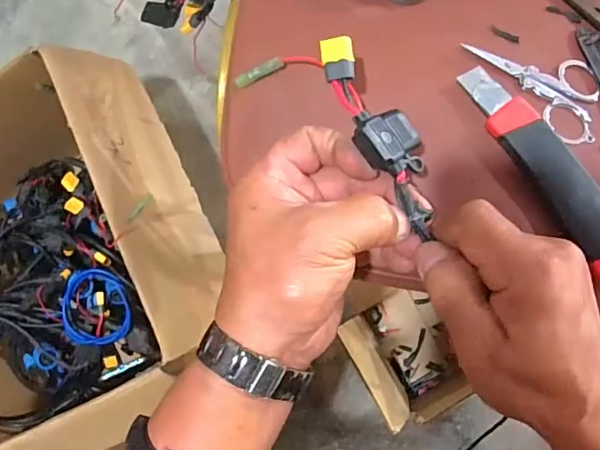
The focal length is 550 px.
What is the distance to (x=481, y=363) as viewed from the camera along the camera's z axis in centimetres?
23.0

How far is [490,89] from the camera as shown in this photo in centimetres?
30.5

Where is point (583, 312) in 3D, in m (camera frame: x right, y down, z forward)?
(0.129, 0.034, 0.222)

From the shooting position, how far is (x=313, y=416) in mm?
754

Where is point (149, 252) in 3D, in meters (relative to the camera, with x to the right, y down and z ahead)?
(-0.149, 0.024, 0.527)

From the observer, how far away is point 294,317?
0.240 metres

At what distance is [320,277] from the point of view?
241 millimetres

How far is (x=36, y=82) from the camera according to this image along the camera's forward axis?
0.613 metres

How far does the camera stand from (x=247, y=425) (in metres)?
0.253

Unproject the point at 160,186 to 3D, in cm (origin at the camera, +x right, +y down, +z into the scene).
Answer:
(-15.3, -4.6, 59.7)

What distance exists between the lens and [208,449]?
0.245 metres

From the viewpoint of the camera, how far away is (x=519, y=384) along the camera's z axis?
224 mm
